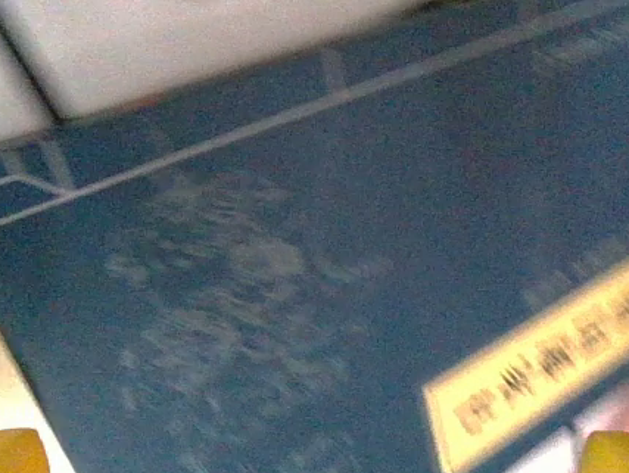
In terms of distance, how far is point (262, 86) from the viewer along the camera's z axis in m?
0.100

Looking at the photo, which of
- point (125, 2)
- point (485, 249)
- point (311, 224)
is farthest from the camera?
point (485, 249)

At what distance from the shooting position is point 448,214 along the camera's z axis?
13.2 centimetres

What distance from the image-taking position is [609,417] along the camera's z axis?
23.2cm

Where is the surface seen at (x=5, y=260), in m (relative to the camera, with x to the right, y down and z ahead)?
(-0.046, 0.003, 0.085)

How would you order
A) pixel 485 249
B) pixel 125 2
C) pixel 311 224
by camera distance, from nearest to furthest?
pixel 125 2
pixel 311 224
pixel 485 249

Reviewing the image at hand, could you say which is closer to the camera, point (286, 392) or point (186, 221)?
point (186, 221)

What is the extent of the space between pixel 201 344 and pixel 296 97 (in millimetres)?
48

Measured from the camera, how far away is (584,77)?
14.2 cm

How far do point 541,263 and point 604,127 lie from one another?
3.9 centimetres

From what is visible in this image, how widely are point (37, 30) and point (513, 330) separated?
0.431ft

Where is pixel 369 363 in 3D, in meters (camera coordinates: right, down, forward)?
(0.013, 0.029, 0.134)

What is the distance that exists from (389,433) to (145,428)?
64 mm

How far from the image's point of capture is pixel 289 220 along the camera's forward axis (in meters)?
0.111

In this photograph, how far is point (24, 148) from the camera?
0.270 feet

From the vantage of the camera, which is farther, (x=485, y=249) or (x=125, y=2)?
(x=485, y=249)

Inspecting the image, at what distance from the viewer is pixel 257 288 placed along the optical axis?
111 millimetres

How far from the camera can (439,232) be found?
5.22 inches

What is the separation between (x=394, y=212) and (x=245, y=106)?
1.63 inches

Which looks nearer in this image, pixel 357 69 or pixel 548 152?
pixel 357 69

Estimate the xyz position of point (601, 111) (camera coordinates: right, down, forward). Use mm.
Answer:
(73, -32, 149)

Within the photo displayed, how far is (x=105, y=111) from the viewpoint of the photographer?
95 mm

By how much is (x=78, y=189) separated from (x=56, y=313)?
2.0 centimetres
